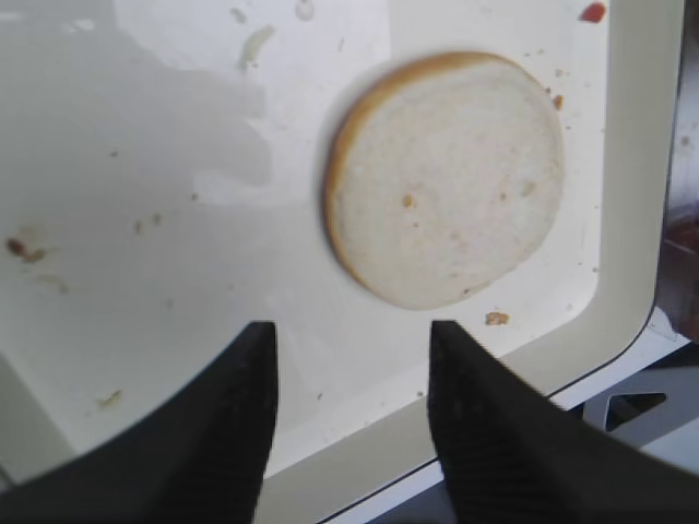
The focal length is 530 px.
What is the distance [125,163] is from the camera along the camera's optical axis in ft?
0.491

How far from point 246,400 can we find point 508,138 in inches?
5.31

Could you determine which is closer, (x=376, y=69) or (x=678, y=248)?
(x=376, y=69)

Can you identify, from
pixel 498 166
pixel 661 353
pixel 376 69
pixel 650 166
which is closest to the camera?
pixel 376 69

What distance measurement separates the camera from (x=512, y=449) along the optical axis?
69mm

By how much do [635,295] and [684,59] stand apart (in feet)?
0.360

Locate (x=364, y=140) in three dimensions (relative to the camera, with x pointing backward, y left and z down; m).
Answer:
(-0.167, -0.004, -0.030)

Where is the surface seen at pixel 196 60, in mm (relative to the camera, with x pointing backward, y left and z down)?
(-146, 42, -48)

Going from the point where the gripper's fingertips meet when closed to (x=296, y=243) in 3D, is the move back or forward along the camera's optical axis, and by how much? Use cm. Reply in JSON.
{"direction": "forward", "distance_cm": 6.2}

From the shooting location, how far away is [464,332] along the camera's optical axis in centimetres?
11.0

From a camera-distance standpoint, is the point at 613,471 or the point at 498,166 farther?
the point at 498,166

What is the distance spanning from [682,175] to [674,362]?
24.1cm

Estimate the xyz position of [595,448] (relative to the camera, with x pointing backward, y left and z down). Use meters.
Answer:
(-0.068, -0.031, 0.027)

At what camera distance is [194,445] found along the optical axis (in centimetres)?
7.0

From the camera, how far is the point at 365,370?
0.223m

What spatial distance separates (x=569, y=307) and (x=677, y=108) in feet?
0.343

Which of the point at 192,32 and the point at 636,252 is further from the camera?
the point at 636,252

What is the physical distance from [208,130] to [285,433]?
0.425 feet

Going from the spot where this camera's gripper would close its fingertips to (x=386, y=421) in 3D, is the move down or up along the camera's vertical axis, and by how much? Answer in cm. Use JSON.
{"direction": "down", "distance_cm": 5.5}

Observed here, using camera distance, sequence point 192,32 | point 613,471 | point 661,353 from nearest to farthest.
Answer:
point 613,471, point 192,32, point 661,353

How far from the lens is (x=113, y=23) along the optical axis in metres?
0.135

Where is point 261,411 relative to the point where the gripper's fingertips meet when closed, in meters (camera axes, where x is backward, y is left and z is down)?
(0.019, 0.018, 0.005)

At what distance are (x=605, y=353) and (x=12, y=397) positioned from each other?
0.241 meters

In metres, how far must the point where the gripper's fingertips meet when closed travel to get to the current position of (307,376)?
0.096

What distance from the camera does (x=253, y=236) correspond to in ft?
0.574

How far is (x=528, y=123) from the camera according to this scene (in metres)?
0.187

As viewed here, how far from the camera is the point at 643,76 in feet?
0.662
